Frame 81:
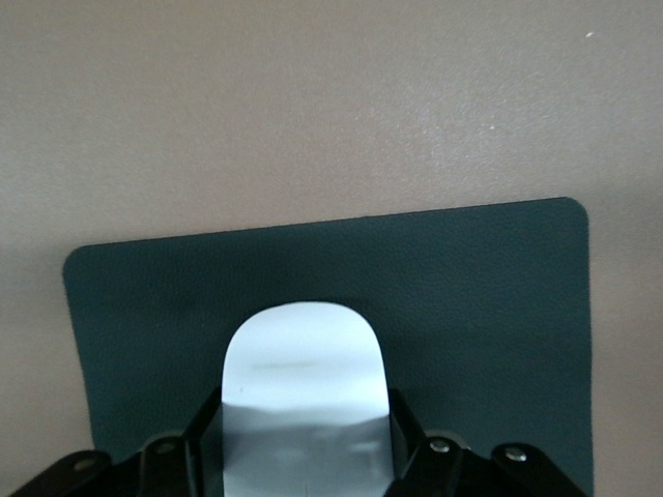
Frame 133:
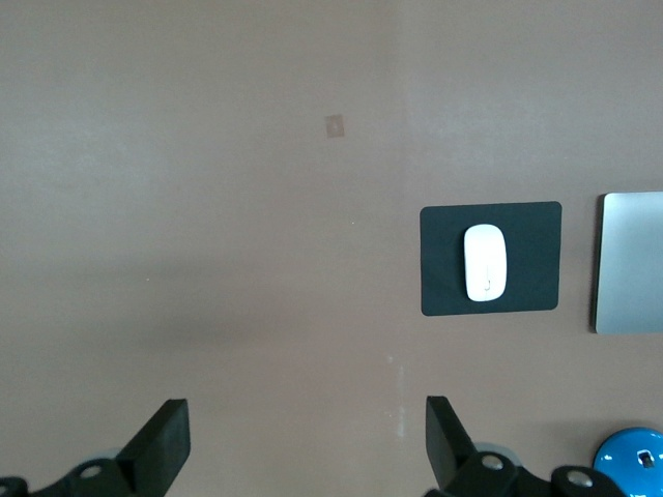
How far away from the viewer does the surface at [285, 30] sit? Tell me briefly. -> Roughly 52.7 centimeters.
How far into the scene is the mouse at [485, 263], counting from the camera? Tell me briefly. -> It's 57.0 centimeters away.
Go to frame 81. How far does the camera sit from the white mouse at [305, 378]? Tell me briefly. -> The camera is 14.5 centimeters from the white mouse at [305, 378].
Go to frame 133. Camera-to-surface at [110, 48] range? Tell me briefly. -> It's roughly 52.7 centimeters from the lens.
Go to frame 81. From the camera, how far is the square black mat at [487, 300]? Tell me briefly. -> Approximately 15.9 centimeters.
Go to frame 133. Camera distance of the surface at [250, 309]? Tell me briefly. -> Close to 59.1 centimeters.
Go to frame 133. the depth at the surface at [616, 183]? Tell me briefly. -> 57.0 centimeters.
